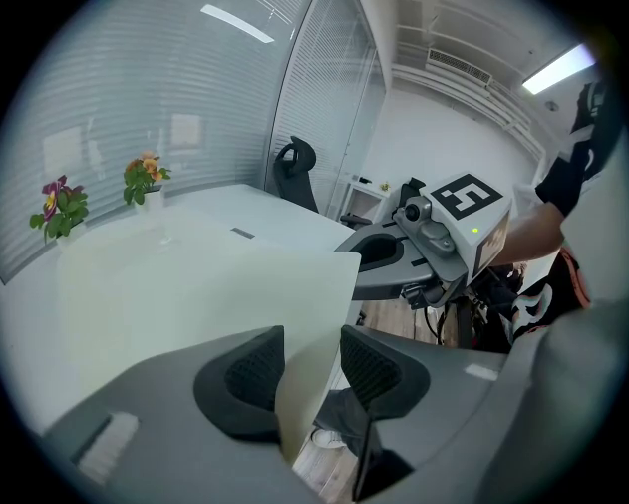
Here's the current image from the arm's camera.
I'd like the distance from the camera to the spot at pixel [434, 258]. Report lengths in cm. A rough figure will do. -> 10
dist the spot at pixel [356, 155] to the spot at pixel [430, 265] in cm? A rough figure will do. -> 185
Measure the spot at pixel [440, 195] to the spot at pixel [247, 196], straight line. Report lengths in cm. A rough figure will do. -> 53
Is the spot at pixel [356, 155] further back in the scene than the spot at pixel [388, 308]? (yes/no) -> yes
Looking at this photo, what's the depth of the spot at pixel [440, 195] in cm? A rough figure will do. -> 11
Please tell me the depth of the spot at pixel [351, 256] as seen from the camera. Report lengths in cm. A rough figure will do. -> 13
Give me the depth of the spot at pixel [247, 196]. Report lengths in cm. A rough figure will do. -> 48
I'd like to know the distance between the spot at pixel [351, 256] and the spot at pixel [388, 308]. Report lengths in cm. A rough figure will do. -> 142
